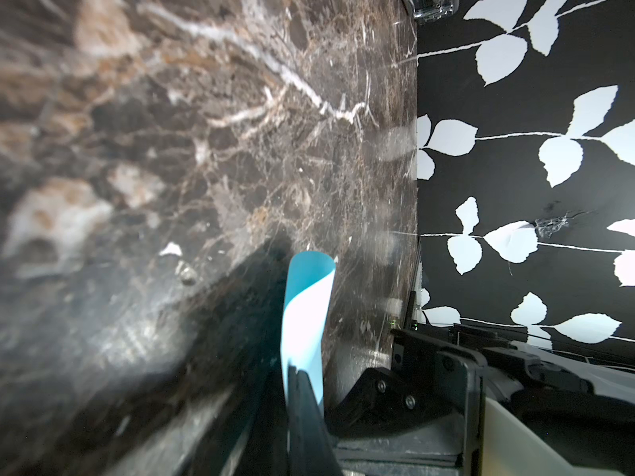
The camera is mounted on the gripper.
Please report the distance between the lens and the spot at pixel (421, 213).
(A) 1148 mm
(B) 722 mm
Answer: (B)
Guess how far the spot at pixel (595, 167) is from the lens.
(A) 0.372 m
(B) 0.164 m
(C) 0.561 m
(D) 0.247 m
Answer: (C)
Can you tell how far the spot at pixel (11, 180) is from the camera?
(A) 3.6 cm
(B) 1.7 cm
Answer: (A)
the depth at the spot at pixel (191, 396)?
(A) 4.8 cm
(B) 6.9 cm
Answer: (B)
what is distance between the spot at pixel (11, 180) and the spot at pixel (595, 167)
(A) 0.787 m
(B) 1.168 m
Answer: (A)
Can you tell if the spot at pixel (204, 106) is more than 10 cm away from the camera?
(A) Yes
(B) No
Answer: (B)
